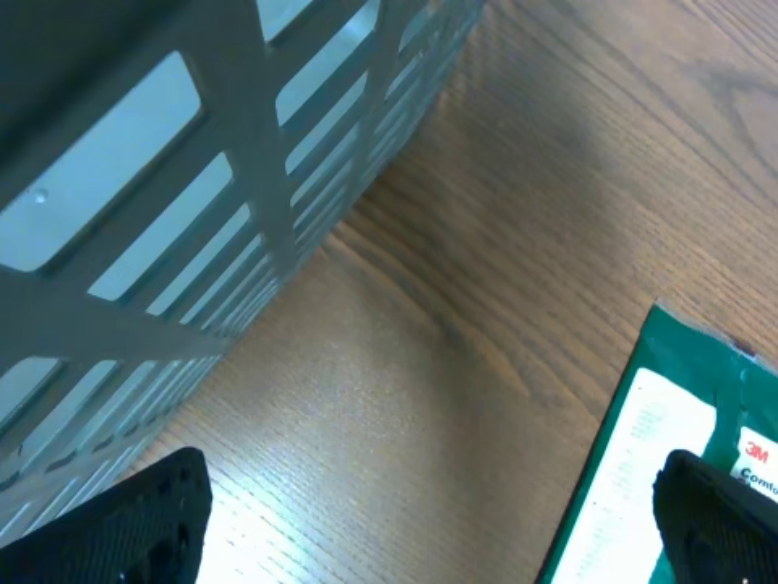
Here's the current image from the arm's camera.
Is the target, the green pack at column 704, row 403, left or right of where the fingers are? For the green pack at column 704, row 403, it's right.
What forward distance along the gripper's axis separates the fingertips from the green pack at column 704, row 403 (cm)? 17.5 cm in the pointing direction.
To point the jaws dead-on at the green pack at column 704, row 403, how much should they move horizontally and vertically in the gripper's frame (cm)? It's 16.1 cm right and 11.9 cm down.
